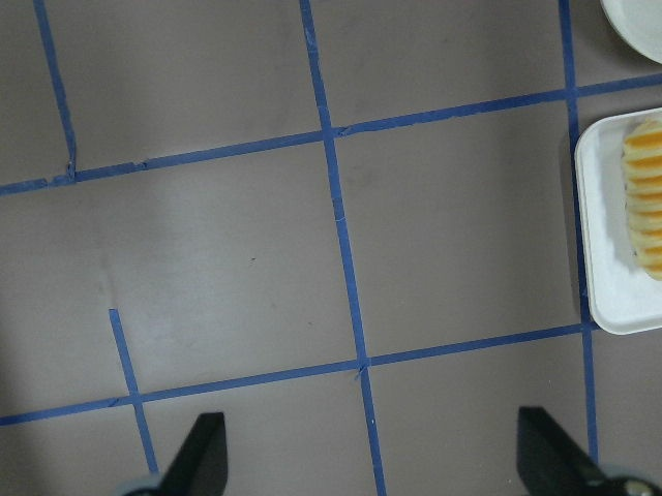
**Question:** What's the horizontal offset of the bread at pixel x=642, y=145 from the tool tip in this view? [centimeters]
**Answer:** right 27.3 cm

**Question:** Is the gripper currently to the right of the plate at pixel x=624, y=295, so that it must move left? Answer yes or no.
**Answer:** no

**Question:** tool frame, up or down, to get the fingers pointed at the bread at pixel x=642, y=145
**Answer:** up

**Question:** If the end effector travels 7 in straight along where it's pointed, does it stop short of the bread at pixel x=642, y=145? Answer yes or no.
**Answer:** yes

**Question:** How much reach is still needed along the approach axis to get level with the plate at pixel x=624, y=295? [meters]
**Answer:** approx. 0.334 m

